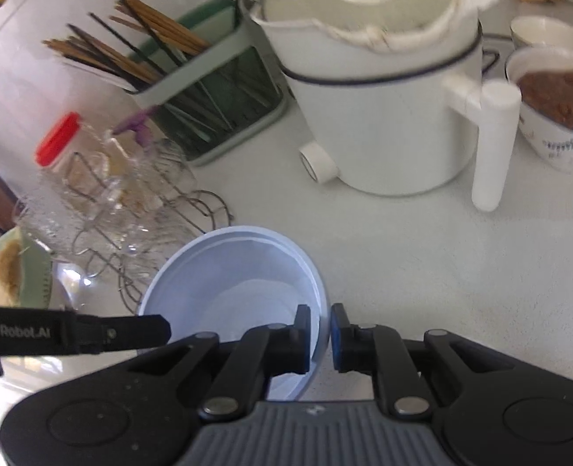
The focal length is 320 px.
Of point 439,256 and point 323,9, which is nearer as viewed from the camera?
point 323,9

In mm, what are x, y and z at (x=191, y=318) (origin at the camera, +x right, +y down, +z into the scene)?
(-61, 53, 194)

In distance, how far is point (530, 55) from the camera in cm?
22.7

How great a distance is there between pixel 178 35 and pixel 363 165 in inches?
9.46

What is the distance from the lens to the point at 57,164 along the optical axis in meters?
0.348

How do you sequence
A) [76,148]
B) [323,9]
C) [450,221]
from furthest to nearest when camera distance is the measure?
[76,148] > [450,221] > [323,9]

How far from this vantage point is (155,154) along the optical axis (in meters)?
0.325

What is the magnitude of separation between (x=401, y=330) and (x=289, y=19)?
24.6 centimetres

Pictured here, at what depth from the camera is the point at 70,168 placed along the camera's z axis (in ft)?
1.101

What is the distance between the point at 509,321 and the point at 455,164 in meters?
0.144

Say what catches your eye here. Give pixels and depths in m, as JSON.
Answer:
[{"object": "side handle", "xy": [497, 145], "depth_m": 0.171}, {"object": "green chopstick holder", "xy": [207, 94], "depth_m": 0.363}]

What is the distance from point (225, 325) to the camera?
0.196 m

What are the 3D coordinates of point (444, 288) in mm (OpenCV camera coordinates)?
(122, 44, 229)

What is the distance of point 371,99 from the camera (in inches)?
7.70

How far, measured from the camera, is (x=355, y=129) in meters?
0.231

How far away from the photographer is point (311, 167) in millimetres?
293

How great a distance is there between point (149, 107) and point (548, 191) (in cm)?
42.6

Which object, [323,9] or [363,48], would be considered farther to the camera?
[323,9]
